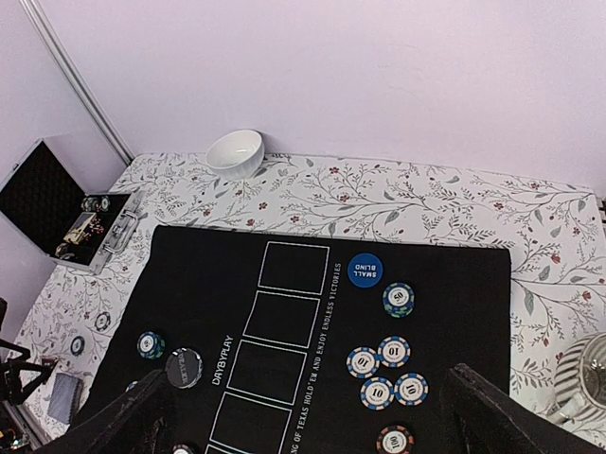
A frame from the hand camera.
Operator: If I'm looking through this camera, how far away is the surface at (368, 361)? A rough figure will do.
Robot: Approx. 0.36 m
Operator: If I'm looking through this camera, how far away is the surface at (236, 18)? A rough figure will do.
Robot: Approx. 0.43 m
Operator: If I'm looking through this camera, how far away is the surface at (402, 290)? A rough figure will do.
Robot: Approx. 0.39 m
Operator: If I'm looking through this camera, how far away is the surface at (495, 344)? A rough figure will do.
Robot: Approx. 0.33 m
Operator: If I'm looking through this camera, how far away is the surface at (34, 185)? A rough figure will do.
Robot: Approx. 0.57 m
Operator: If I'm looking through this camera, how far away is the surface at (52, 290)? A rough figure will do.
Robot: Approx. 0.59 m
